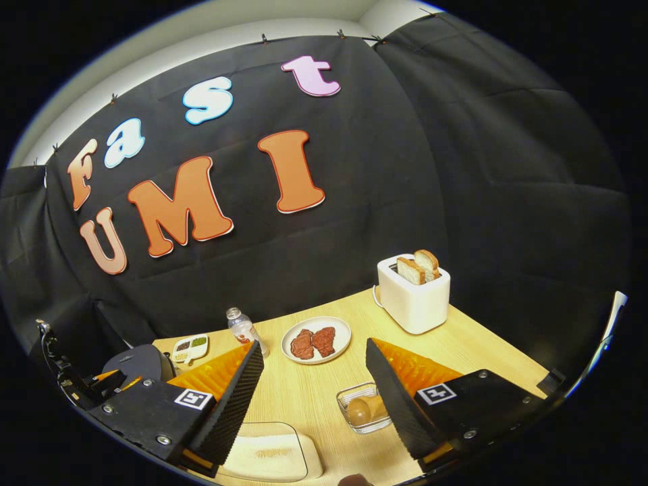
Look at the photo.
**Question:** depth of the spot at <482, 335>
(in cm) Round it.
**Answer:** 36 cm

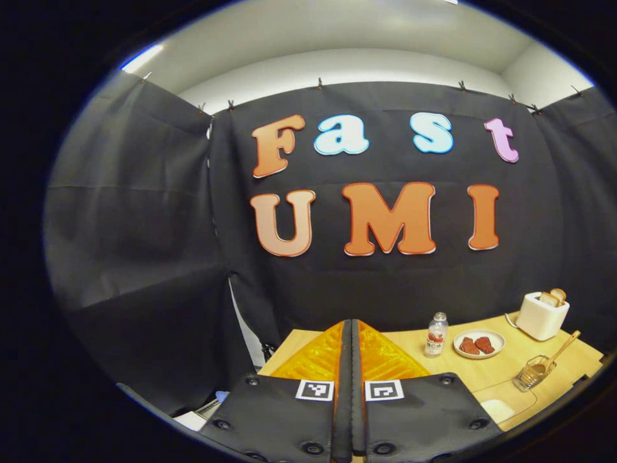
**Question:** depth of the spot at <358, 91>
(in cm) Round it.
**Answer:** 73 cm

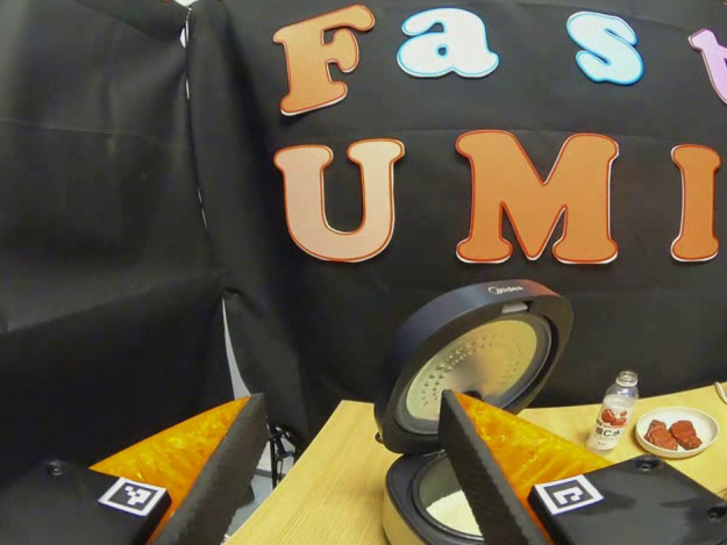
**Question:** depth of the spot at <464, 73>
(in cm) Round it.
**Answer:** 67 cm

